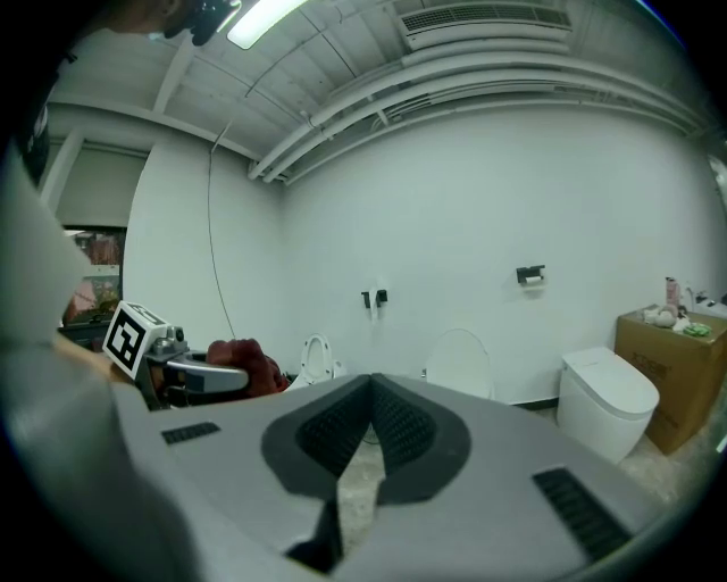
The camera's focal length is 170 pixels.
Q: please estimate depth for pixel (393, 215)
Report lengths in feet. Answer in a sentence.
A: In camera coordinates, pixel (393, 215) has a depth of 4.3 feet.
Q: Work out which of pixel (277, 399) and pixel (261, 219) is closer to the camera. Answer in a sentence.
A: Of pixel (277, 399) and pixel (261, 219), the camera is closer to pixel (277, 399).
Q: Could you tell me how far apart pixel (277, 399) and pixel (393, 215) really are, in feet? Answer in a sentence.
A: The direct distance between pixel (277, 399) and pixel (393, 215) works out to 4.7 feet.
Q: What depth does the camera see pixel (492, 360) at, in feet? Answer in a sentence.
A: From where the picture was taken, pixel (492, 360) is about 3.4 feet away.
